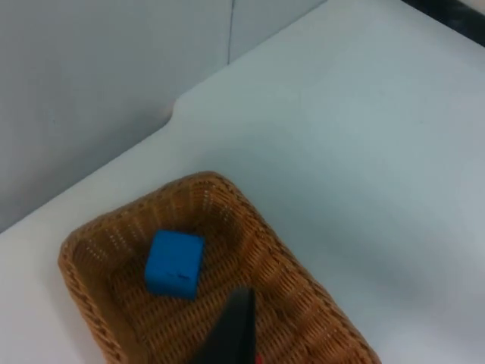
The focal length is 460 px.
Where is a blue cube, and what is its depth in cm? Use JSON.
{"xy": [173, 263], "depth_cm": 45.2}
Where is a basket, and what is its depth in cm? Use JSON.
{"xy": [83, 246], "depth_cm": 46.4}
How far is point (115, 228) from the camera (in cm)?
48.0
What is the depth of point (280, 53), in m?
0.752
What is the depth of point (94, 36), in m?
0.489
